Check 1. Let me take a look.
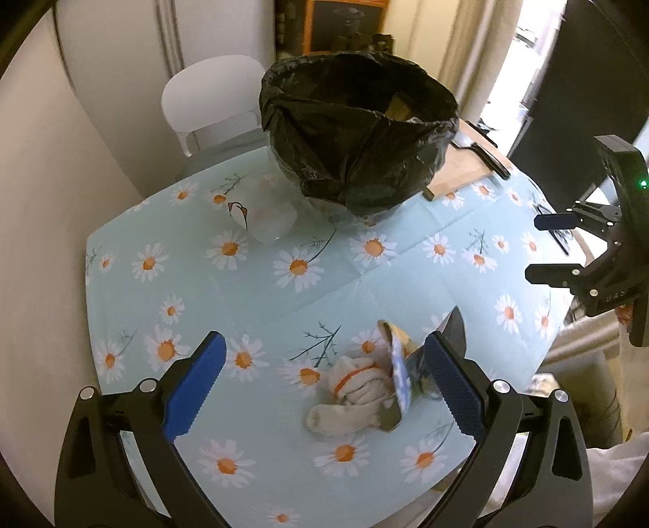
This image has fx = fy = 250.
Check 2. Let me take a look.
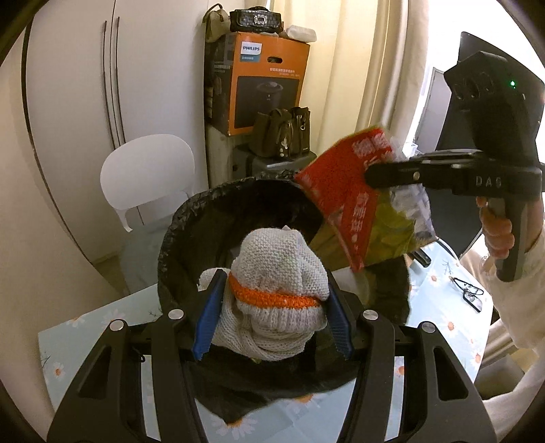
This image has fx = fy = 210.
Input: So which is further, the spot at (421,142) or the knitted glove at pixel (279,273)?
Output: The spot at (421,142) lies farther out.
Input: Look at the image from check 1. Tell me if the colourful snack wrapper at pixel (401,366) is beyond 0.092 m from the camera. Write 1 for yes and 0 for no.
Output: 1
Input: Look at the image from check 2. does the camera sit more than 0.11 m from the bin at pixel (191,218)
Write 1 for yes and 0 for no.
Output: 1
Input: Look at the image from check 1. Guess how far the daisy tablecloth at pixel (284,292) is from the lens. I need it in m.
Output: 0.300 m or so.
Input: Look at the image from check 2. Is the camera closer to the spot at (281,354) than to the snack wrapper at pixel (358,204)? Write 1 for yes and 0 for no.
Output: 1
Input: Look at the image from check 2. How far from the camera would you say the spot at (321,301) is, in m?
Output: The depth is 0.098 m.
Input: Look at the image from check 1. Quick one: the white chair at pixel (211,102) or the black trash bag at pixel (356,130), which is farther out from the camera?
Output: Probably the white chair.
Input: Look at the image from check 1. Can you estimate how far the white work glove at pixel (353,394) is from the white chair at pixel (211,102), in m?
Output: 1.003 m or so.
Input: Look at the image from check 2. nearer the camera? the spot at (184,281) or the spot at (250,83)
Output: The spot at (184,281) is the nearer one.
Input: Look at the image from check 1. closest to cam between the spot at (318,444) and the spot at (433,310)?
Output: That would be the spot at (318,444).
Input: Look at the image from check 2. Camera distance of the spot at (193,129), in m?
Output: Somewhere near 1.064 m.
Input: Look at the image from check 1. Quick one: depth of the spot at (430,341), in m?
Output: About 0.106 m.
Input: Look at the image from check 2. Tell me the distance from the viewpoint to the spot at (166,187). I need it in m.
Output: Its depth is about 0.805 m.
